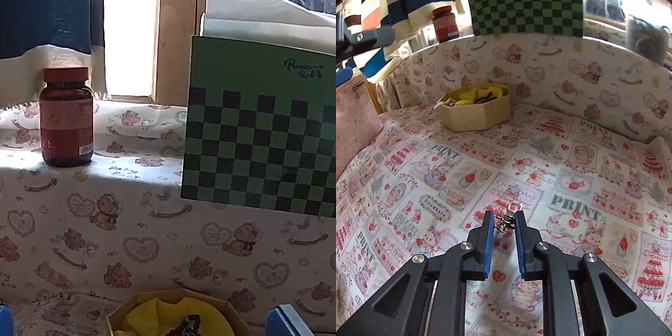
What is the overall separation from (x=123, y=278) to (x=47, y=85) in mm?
216

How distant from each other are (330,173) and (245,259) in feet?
0.394

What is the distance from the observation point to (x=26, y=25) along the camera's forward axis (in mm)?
275

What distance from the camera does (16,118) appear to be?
0.428 m

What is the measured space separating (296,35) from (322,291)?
249 millimetres

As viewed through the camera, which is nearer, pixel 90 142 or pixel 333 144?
pixel 333 144

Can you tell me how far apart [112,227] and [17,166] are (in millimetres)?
121

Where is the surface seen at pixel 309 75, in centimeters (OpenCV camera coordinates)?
(10.8, -7.2, 24.2)

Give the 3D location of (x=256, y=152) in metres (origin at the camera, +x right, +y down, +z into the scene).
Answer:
(0.070, -0.013, 0.268)

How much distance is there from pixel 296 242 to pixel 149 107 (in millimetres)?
242

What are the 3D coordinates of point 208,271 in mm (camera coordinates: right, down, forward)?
(42, 102, 333)

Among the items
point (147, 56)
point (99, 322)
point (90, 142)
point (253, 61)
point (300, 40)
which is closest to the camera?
point (253, 61)

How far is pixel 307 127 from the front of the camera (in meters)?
0.255

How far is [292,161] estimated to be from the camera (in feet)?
0.870

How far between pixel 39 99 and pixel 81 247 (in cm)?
16.1

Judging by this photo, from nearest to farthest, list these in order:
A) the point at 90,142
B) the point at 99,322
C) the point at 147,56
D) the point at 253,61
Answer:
1. the point at 253,61
2. the point at 99,322
3. the point at 90,142
4. the point at 147,56

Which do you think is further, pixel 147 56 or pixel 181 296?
pixel 147 56

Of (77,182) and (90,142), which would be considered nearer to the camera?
(77,182)

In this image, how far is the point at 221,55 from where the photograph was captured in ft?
0.820

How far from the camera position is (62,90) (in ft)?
1.091

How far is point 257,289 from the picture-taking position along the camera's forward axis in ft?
1.086

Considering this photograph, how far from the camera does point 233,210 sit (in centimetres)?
30.9

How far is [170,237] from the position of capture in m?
0.327
